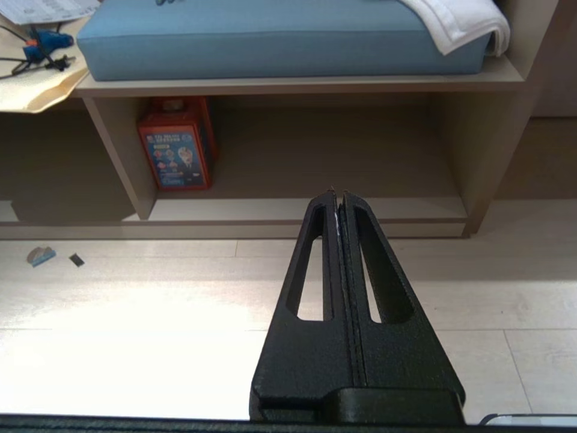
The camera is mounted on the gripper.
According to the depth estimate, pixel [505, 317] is 82.0 centimeters from the camera.
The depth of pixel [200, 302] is 89.1 centimeters.
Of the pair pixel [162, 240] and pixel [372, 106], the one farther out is pixel [372, 106].
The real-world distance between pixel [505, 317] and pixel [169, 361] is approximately 71.6 centimeters.
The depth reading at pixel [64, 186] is 106.9 centimeters.
